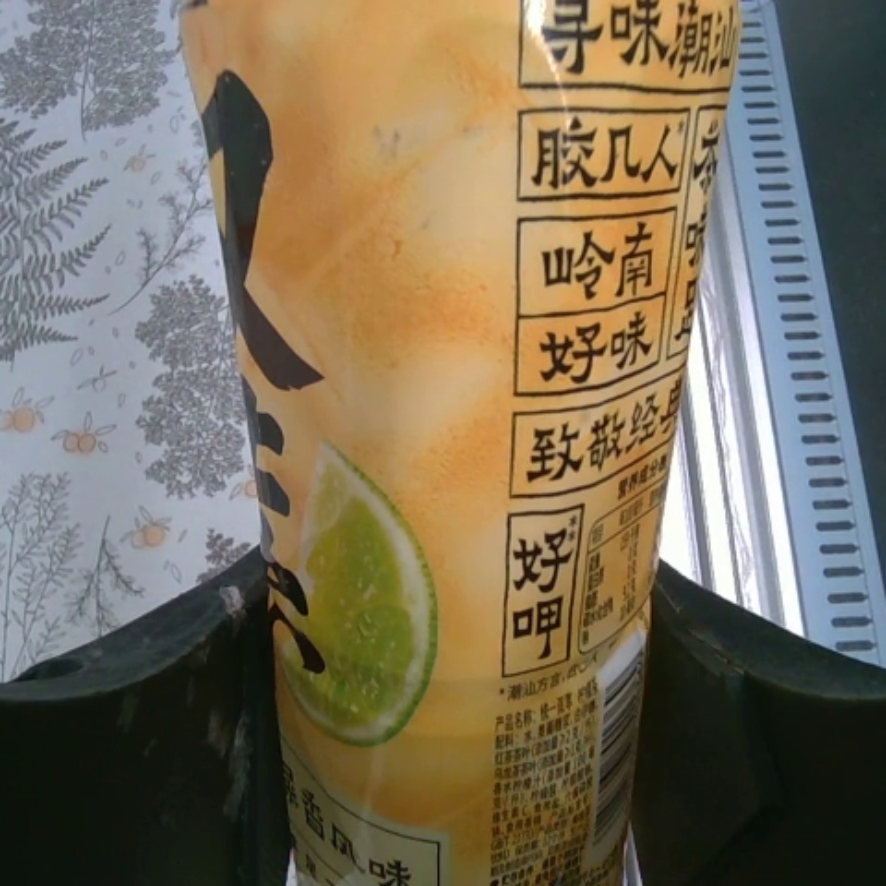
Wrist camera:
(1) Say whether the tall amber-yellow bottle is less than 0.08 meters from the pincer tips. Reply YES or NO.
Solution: NO.
